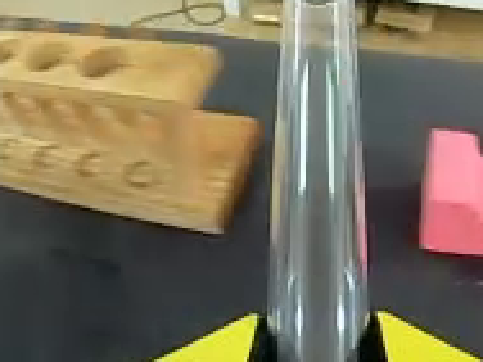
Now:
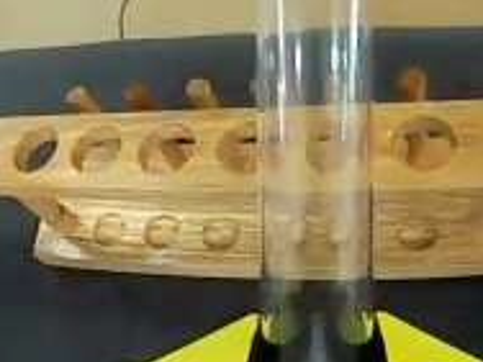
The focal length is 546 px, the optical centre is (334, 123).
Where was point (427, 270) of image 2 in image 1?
[140, 210]
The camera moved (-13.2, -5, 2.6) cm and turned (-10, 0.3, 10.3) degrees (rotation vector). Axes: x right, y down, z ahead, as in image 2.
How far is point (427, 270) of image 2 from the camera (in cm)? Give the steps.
In image 1: (140, 210)
Lens distortion: too large to triangulate
Estimated depth: about 23.0 cm
